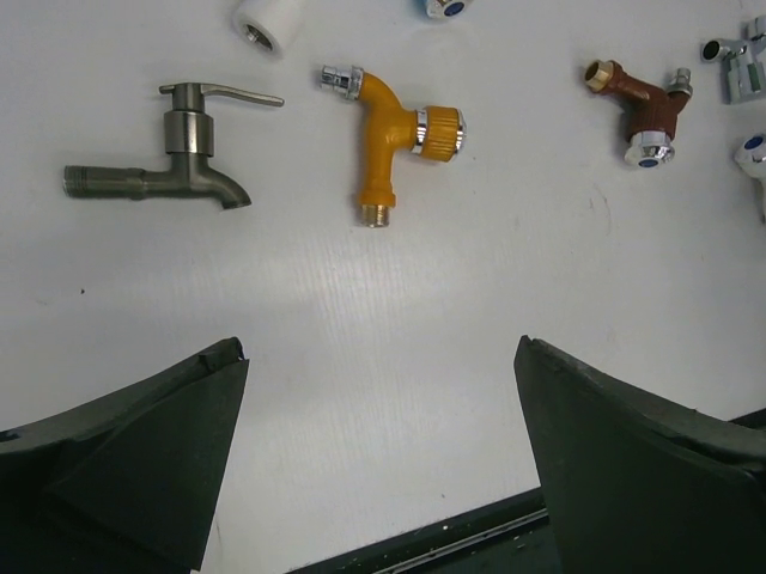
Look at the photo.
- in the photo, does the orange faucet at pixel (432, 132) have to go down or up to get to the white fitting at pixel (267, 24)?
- Up
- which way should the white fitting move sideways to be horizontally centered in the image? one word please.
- Right
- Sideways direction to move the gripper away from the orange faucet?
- Left
